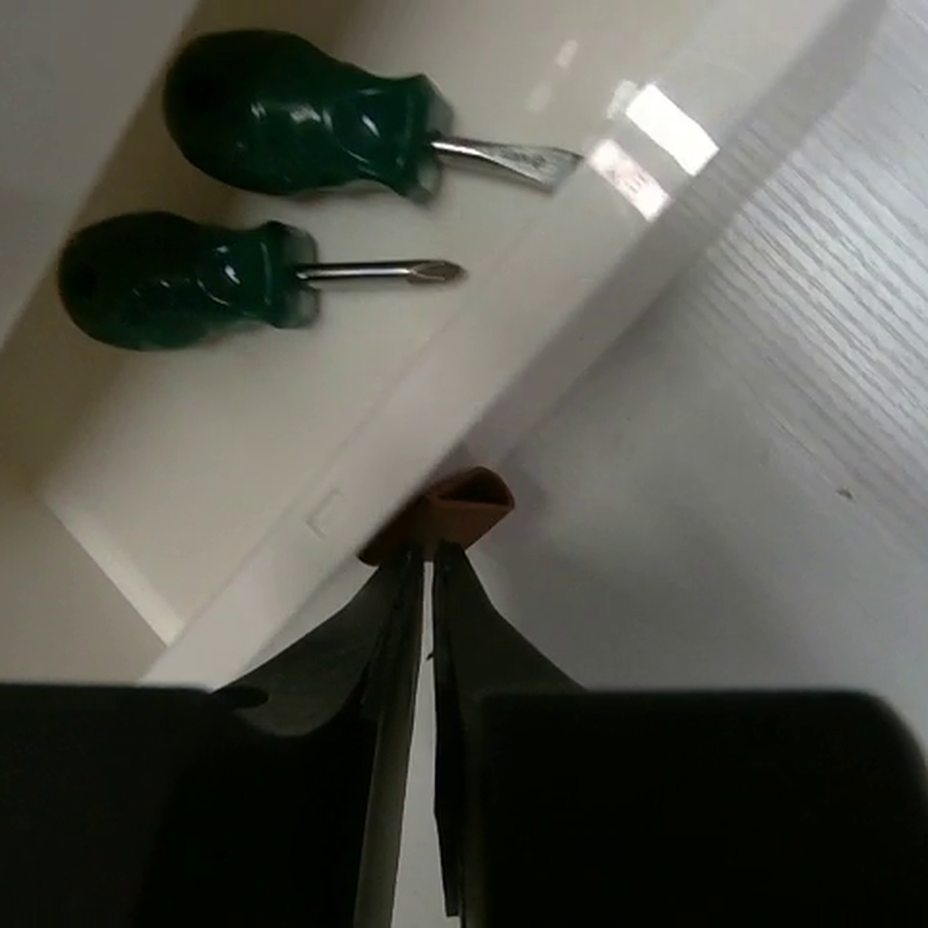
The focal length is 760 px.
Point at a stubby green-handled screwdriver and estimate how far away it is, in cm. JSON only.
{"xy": [147, 281], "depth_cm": 18.1}
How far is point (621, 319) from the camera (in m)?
0.174
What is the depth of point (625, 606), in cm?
19.0
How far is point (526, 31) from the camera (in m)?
0.172
